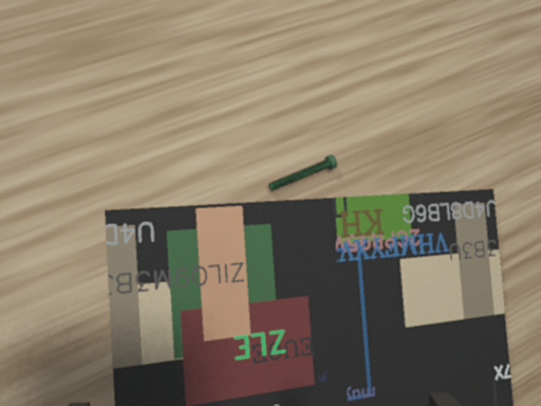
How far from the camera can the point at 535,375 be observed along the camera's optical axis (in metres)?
0.221

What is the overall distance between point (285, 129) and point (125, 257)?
8.4 cm

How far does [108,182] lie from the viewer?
176 mm

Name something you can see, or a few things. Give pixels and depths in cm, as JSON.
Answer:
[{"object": "bolt", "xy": [304, 172], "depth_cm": 19.2}]

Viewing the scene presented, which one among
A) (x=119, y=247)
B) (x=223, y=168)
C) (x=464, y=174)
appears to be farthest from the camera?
(x=464, y=174)

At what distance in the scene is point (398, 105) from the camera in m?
0.211

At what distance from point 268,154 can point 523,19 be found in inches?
6.08

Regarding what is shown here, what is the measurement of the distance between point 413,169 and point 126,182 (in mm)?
127

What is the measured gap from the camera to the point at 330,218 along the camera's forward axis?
0.187 metres

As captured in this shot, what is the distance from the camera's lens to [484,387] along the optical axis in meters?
0.201

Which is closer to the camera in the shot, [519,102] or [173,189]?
[173,189]

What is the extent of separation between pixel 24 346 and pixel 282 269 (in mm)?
98

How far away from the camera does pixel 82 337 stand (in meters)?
0.170

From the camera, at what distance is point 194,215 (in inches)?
6.80

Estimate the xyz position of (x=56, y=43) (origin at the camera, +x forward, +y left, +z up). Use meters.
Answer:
(0.174, 0.082, 0.061)

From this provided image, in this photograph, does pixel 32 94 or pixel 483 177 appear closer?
pixel 32 94

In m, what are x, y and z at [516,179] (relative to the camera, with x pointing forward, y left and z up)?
(0.226, -0.121, 0.012)

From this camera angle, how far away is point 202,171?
186 mm
